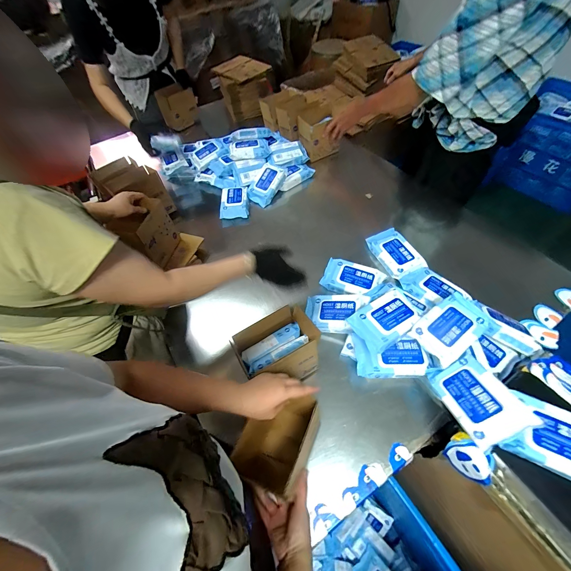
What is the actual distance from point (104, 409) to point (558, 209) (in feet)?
8.563

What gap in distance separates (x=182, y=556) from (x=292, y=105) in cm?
131.2

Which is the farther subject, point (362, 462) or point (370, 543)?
point (370, 543)

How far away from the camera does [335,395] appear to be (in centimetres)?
63.6

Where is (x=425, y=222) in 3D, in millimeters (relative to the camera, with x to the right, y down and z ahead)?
(626, -279, 1139)

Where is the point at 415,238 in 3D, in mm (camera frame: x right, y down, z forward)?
(607, -221, 1194)

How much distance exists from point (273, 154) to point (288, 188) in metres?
0.151

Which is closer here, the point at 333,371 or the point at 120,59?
the point at 333,371

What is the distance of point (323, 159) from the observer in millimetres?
1113

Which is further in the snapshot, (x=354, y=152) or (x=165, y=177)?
(x=354, y=152)

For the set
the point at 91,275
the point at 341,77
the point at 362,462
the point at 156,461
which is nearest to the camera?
the point at 156,461

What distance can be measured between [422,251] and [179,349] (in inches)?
45.44

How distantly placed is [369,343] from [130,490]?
1.655 ft

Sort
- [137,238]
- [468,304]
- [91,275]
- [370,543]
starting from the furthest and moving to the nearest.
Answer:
[370,543] → [137,238] → [468,304] → [91,275]

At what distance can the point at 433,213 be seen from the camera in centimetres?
110.1

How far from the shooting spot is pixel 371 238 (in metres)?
0.842

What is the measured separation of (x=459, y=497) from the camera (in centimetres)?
65.1

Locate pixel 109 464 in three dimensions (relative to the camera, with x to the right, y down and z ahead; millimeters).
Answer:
(-141, 144, 205)

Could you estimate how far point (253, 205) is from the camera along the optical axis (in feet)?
3.331

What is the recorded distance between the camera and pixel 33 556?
14.0cm

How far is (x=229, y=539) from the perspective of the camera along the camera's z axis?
228mm

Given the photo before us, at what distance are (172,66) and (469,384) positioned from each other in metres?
1.776

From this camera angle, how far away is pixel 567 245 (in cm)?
175.2
